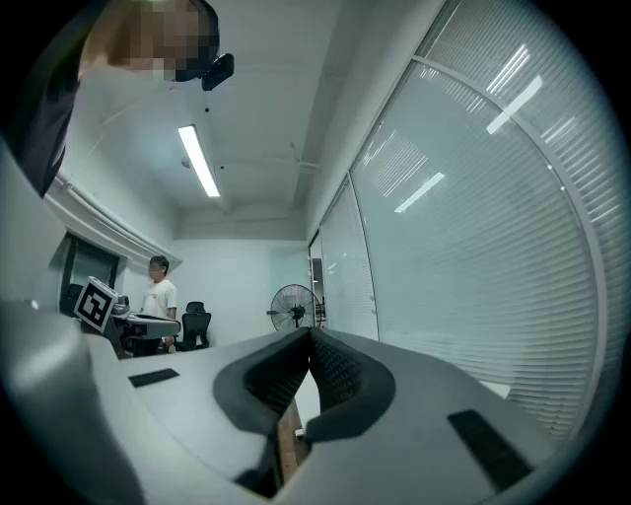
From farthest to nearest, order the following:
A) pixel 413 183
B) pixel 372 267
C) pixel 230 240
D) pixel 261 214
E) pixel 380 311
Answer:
1. pixel 261 214
2. pixel 230 240
3. pixel 372 267
4. pixel 380 311
5. pixel 413 183

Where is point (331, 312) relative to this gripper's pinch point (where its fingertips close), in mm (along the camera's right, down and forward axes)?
(229, 708, 1712)

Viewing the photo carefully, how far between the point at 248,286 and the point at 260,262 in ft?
1.72

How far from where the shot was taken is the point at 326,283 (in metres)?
2.04

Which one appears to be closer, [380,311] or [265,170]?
[380,311]

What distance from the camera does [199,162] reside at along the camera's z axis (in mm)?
1433

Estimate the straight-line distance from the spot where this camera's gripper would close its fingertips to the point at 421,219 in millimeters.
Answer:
805

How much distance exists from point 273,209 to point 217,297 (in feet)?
7.47

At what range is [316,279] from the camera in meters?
3.06

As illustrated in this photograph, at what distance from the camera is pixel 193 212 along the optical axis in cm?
297.2

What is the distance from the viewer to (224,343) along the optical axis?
228.8 centimetres

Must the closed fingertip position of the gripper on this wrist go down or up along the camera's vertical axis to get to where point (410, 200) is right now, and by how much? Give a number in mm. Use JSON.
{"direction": "up", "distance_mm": 340}

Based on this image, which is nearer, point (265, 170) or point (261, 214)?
point (265, 170)

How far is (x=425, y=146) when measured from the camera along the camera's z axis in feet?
1.85

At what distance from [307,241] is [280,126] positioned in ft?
7.21

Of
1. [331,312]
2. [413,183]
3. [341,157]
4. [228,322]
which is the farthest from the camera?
[228,322]

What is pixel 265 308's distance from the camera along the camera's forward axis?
8.656 feet

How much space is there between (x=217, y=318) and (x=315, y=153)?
11.418ft

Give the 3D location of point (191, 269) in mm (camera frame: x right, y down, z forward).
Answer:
(-2541, 353, 2561)

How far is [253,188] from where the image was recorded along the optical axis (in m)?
2.87

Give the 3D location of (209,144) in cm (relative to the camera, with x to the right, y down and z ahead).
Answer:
(-163.6, -169.2, 172.5)

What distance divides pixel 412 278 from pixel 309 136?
2.36 m

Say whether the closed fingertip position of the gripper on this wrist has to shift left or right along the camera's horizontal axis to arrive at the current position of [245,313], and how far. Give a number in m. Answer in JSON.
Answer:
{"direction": "left", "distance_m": 1.278}

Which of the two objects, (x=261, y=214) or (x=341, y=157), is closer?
(x=341, y=157)

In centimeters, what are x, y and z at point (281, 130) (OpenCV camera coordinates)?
(-48.0, -178.6, 178.8)

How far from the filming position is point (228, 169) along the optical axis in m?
2.27

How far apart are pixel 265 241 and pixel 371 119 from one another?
2.76 meters
